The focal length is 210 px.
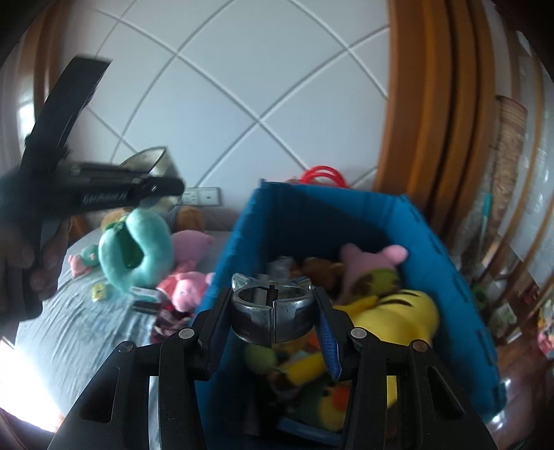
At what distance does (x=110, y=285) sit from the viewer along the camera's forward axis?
607 millimetres

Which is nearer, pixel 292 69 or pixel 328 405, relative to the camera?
pixel 328 405

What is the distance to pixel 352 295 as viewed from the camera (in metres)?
0.457

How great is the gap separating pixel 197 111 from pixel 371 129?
636 millimetres

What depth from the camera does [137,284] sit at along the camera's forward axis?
1.791 ft

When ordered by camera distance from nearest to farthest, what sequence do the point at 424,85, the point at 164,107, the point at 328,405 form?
the point at 328,405, the point at 424,85, the point at 164,107

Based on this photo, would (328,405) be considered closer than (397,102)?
Yes

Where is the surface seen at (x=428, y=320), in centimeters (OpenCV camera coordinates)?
(25.0, 13.5, 25.7)

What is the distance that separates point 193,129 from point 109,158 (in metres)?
0.470

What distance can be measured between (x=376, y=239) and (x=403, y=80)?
0.528 metres

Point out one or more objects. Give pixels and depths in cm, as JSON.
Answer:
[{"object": "blue bin", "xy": [433, 249], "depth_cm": 34.4}]

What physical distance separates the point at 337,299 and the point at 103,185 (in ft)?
1.813

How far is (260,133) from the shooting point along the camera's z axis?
2.287ft

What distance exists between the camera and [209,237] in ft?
2.341

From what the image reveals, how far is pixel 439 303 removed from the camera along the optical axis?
289mm

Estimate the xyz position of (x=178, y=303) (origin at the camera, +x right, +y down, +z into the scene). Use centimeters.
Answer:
(-24.9, 17.9, 50.9)

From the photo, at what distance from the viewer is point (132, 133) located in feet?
2.232

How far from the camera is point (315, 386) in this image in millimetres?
280
